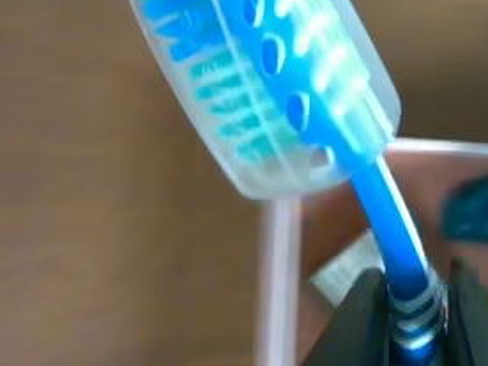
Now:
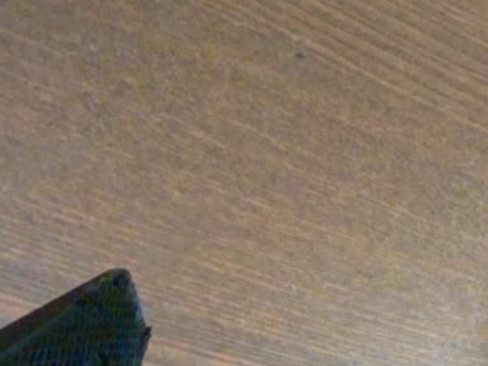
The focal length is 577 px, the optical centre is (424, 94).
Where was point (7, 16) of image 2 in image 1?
out of view
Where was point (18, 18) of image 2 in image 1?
out of view
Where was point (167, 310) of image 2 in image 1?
out of view
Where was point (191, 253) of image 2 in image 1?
out of view
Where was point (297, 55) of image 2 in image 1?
out of view
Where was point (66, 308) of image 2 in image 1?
on the gripper
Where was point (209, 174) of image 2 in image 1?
out of view
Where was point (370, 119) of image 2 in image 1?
out of view
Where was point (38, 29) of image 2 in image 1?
out of view
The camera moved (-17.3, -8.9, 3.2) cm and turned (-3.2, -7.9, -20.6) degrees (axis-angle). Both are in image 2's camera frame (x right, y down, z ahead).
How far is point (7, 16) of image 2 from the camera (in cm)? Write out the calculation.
Match in image 1: out of view, so can't triangulate
Depth: about 24.6 cm
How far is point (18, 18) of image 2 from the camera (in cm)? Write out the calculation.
Match in image 1: out of view, so can't triangulate
Depth: about 24.7 cm
